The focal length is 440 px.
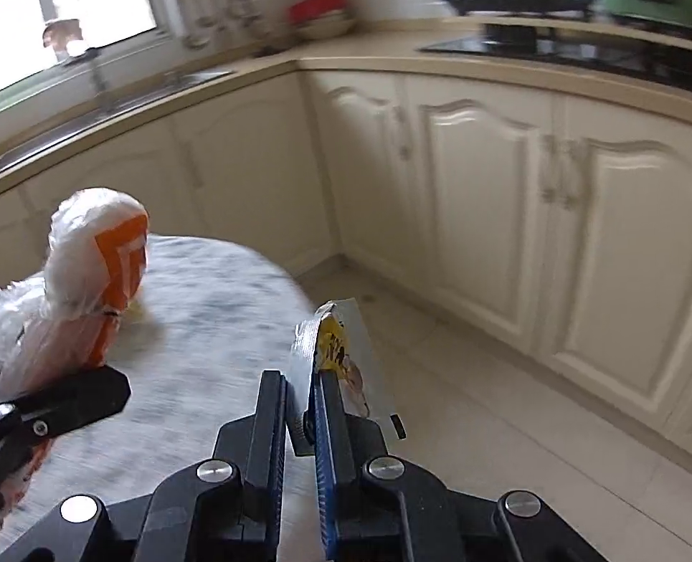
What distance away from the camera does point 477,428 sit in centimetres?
97.8

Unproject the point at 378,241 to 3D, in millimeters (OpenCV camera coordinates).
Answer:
(98, -117, 1312)

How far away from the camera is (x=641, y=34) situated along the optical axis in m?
0.535

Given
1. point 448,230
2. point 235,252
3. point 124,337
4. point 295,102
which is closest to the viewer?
point 124,337

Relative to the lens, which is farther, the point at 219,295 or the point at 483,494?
the point at 483,494

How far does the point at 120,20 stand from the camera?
4.238ft

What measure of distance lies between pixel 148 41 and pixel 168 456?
5.169ft

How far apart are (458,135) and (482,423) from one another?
25.71 inches

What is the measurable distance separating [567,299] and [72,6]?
1.802 meters

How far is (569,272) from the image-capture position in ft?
2.687

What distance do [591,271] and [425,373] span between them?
0.525m

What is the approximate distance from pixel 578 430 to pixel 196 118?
1.215 meters

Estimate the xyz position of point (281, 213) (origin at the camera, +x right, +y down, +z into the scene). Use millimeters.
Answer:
(-192, -203, 1308)

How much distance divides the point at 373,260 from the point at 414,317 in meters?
0.220

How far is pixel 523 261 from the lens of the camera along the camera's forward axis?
0.906m

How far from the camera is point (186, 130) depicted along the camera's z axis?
1024 millimetres

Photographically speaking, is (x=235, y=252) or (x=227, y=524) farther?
(x=235, y=252)

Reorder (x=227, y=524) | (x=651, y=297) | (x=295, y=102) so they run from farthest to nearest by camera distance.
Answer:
(x=295, y=102), (x=651, y=297), (x=227, y=524)

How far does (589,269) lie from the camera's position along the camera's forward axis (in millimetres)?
773

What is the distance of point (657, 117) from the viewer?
52.0 centimetres

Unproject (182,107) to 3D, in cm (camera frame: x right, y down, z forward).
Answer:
(-40.0, -43.5, 99.0)

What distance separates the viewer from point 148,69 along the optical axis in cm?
133.0

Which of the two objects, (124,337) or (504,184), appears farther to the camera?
(504,184)
